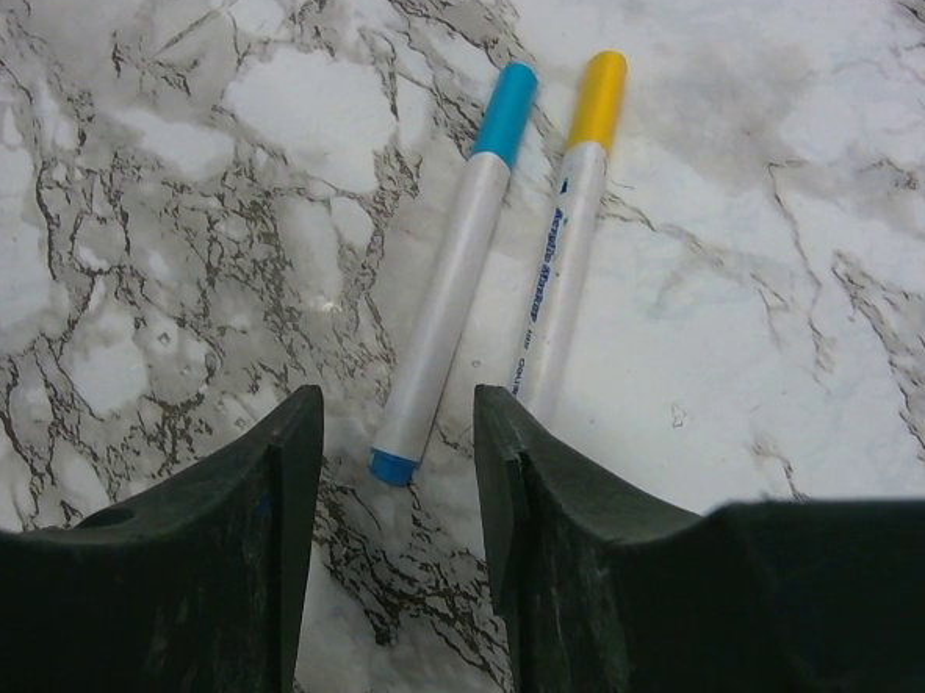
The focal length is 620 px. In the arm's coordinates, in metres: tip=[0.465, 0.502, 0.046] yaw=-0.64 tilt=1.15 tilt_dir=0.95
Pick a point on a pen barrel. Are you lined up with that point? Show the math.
Pen barrel: at (537, 380)
Where the gripper would land if lowered straight down: (402, 403)
Offset right in the picture ≈ 0.034 m
Offset up in the picture ≈ 0.004 m
Picture right, in the arm's axes = (cos(yaw), sin(yaw)) = (cos(-0.64), sin(-0.64)) = (0.802, -0.597)
Picture up, in the arm's axes = (-sin(yaw), cos(yaw)) = (0.597, 0.802)
Move = offset right * picture right + offset up * picture up = 0.034 * (0.802, -0.597) + 0.004 * (0.597, 0.802) = (0.030, -0.017) m
Goal = tip + move = (0.465, 0.502) + (0.030, -0.017) = (0.495, 0.485) m
Length of the move = sqrt(0.030^2 + (-0.017)^2) = 0.034 m
Lined up (within 0.02 m)? 0.034 >= 0.02, so no
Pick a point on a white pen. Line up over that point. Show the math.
White pen: at (426, 363)
Where the gripper would land if lowered straight down: (402, 403)
Offset right in the picture ≈ 0.006 m
Offset up in the picture ≈ 0.011 m
Picture right, in the arm's axes = (cos(yaw), sin(yaw)) = (cos(-0.64), sin(-0.64)) = (0.802, -0.597)
Picture up, in the arm's axes = (-sin(yaw), cos(yaw)) = (0.597, 0.802)
Move = offset right * picture right + offset up * picture up = 0.006 * (0.802, -0.597) + 0.011 * (0.597, 0.802) = (0.011, 0.005) m
Goal = tip + move = (0.465, 0.502) + (0.011, 0.005) = (0.476, 0.507) m
Length of the move = sqrt(0.011^2 + 0.005^2) = 0.012 m
Lined up to begin with (within 0.02 m)? 0.012 < 0.02, so yes
